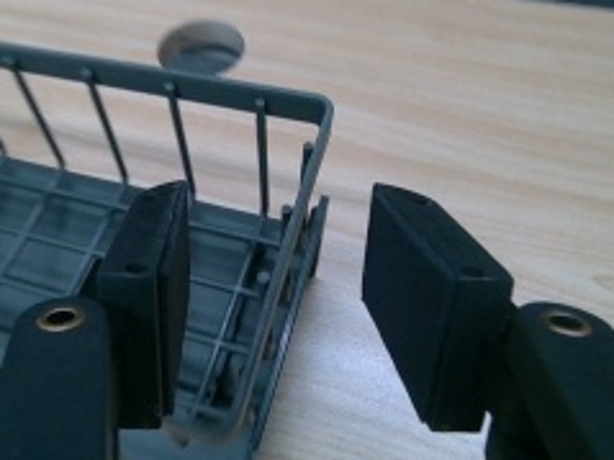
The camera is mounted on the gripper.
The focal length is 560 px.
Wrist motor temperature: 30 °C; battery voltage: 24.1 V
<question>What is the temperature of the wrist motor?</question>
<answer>The wrist motor is at 30 °C.</answer>
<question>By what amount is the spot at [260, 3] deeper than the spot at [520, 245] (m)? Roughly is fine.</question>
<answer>0.08</answer>
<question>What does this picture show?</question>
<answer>An open robot gripper is held over the edge of a wire rack with a tray, on a light wood-grain surface with a round hole in it.</answer>
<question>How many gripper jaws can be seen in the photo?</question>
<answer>Two jaws</answer>
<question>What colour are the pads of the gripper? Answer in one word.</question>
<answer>Black</answer>
